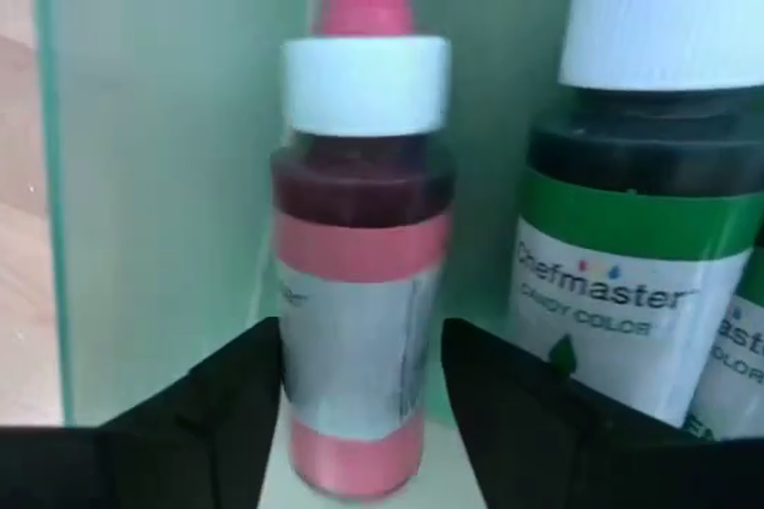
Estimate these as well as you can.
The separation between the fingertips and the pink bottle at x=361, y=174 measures 5 centimetres.
